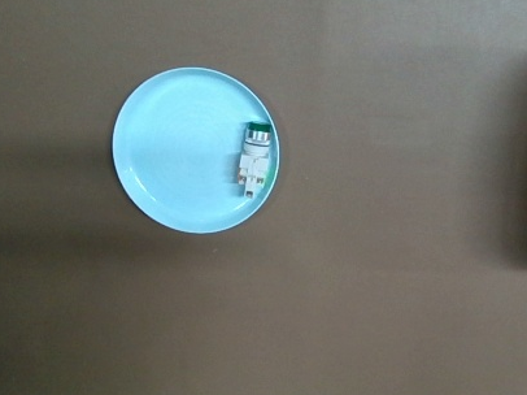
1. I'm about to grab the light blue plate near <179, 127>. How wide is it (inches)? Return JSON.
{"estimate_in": 7.2}
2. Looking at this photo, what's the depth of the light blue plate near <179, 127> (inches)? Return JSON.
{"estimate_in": 22.1}
